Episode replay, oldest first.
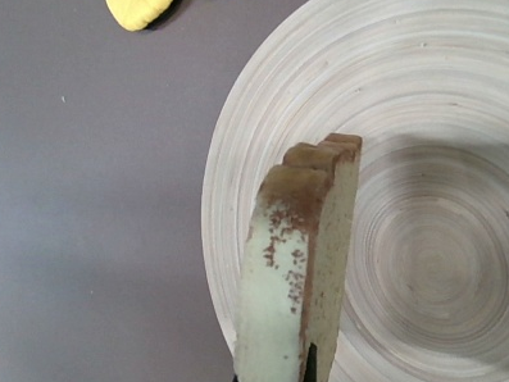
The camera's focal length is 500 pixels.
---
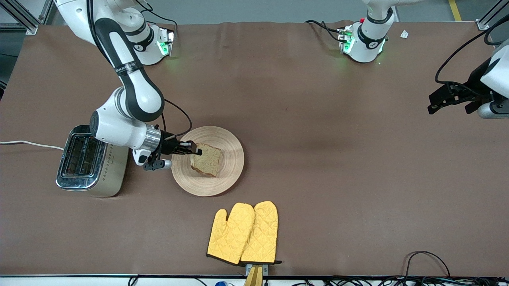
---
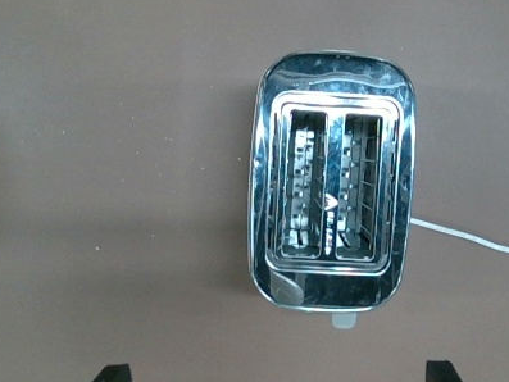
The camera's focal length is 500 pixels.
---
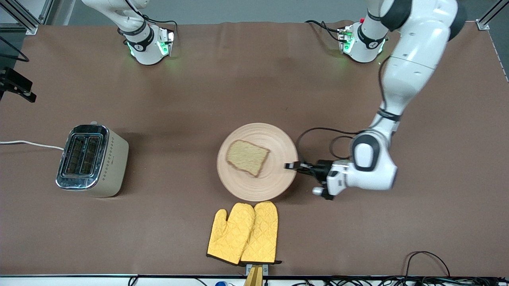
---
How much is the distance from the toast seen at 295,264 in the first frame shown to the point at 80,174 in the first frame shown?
roughly 0.451 metres
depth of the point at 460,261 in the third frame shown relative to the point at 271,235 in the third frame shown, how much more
roughly 0.160 metres
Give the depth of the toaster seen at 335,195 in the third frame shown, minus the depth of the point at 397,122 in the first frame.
0.218 metres
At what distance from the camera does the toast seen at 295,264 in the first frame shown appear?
roughly 0.123 metres
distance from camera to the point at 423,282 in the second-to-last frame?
roughly 0.649 metres
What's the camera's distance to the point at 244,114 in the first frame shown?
roughly 0.304 metres
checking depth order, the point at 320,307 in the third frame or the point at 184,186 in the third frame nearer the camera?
the point at 320,307 in the third frame
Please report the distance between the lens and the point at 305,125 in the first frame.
roughly 0.286 metres
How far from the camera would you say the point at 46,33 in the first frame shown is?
roughly 0.532 metres
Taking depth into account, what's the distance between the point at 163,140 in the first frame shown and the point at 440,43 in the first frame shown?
roughly 0.263 metres
